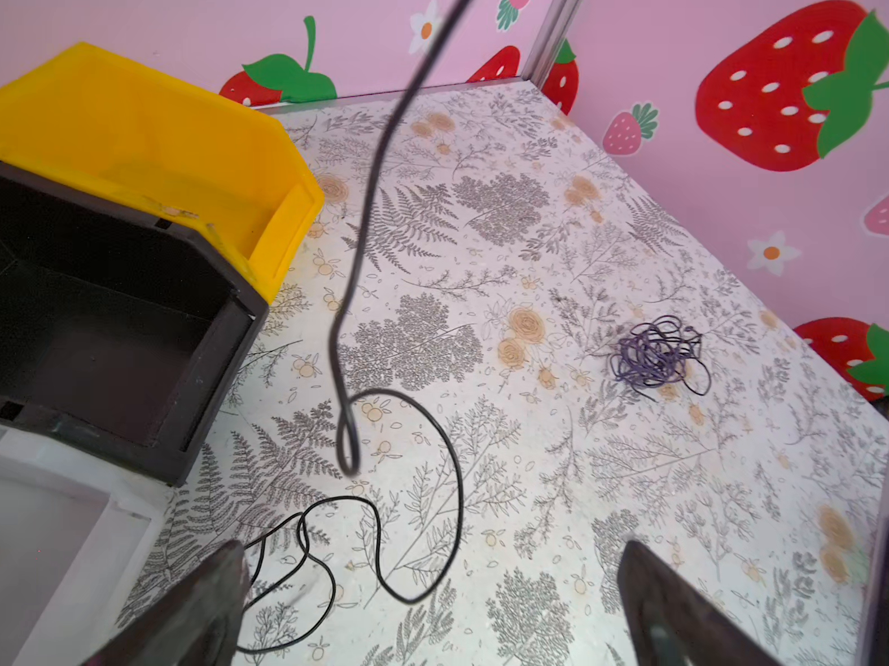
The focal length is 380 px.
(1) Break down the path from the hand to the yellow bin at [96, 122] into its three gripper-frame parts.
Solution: left: 25 centimetres / up: 10 centimetres / forward: 27 centimetres
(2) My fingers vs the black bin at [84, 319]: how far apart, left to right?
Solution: left: 23 centimetres
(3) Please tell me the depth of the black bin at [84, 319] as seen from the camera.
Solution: 25 centimetres
